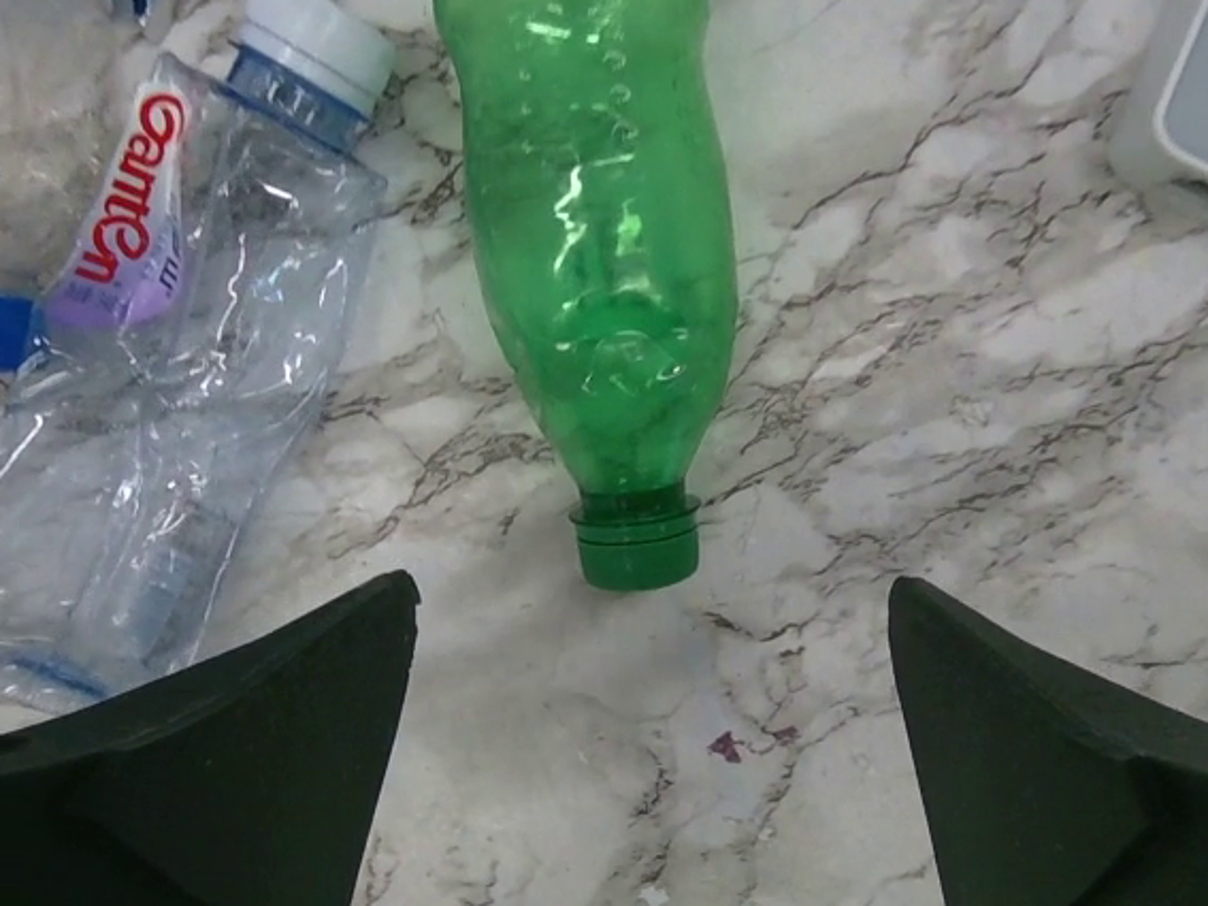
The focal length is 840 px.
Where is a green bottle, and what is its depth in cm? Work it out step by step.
Location: (608, 246)
Edges: (482, 285), (734, 257)
Apparent size = √((734 − 482)² + (285 − 257)²) = 254 px
Actual size ≈ 5.7 cm
Distance = focal length × actual size ÷ apparent size = 840 × 5.7 ÷ 254 = 18.9 cm
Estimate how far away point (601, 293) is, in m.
0.176
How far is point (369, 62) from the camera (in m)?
0.189
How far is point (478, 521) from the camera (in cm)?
22.5
